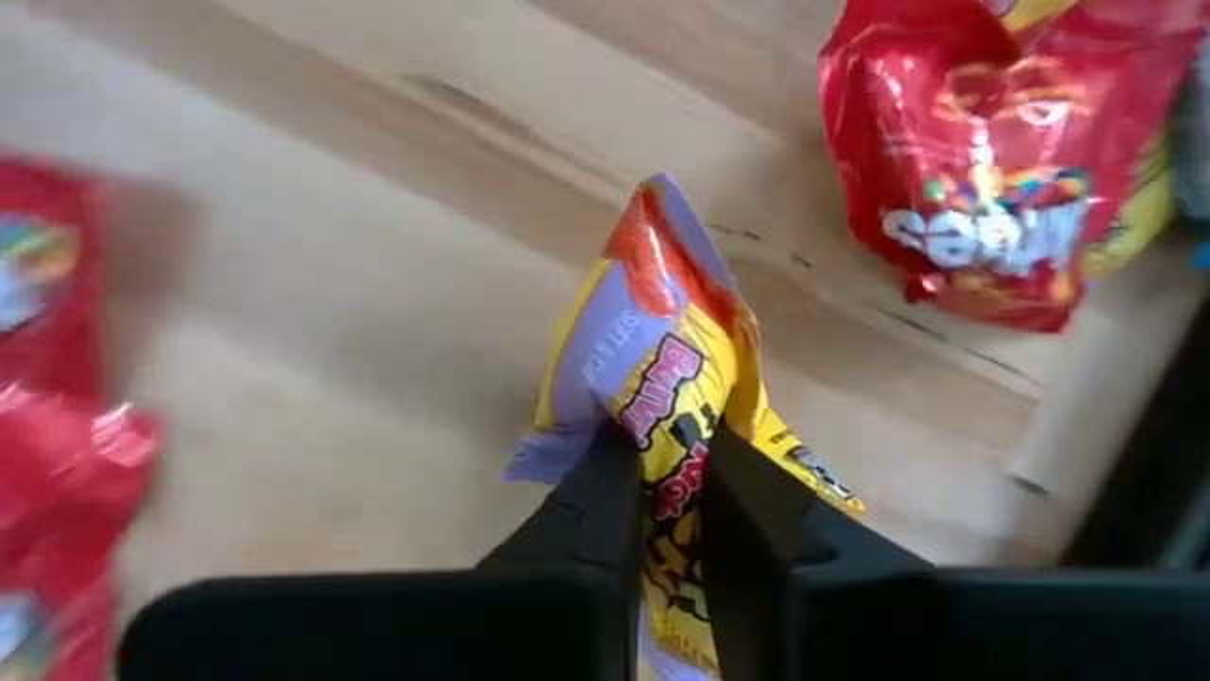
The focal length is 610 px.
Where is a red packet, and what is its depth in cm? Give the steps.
Location: (989, 123)
Opposite edges: (1014, 36), (1014, 328)
Apparent size = 328 - 36 = 292 px
Physical size ~ 6.1 cm
Distance from the camera = focal length * physical size / apparent size = 610 * 6.1 / 292 = 12.7 cm
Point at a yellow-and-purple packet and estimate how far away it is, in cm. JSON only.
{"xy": [653, 367], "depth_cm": 9.2}
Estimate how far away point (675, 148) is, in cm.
13.1
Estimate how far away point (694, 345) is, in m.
0.095
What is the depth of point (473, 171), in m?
0.127
